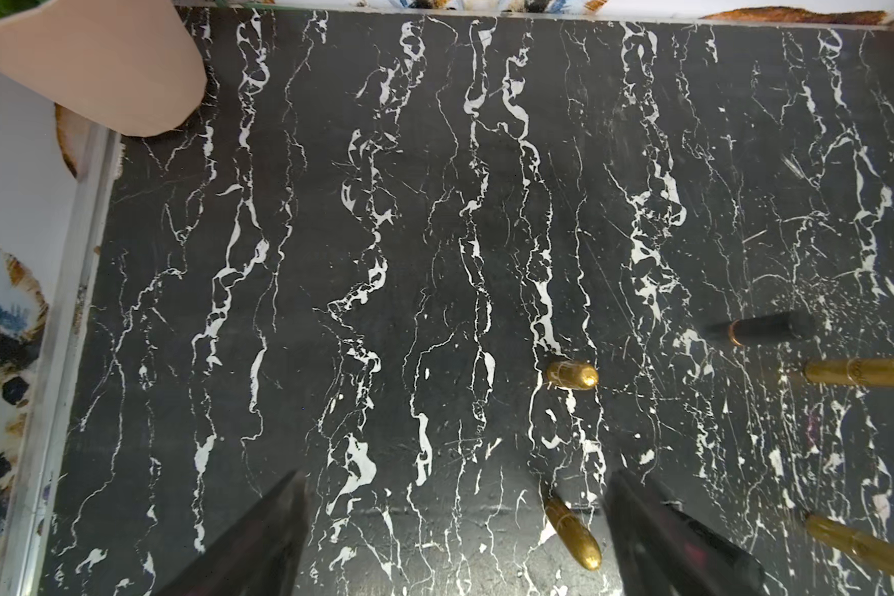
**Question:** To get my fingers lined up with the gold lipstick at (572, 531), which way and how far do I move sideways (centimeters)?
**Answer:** right by 7.4

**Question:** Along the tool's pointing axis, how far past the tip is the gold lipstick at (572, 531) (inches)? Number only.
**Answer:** 2.9

